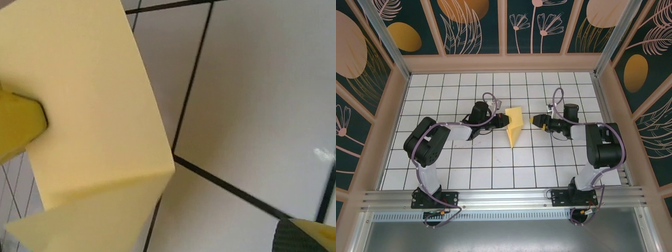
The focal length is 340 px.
**How do pixel (192, 63) and pixel (322, 65) compare, which is closer to the camera?**
pixel (322, 65)

**Now determine: the paper at pixel (87, 85) or pixel (45, 149), which is farther from the camera?**
pixel (45, 149)

**Is pixel (303, 127) in excess of 10 inches from the lens?**
no

**Calculate the distance from pixel (85, 35) to pixel (192, 63).**
3.5 inches

**Give the depth of pixel (278, 59) relative to the camera.**
6.4 inches

**the depth at pixel (319, 5)?**
5.9 inches

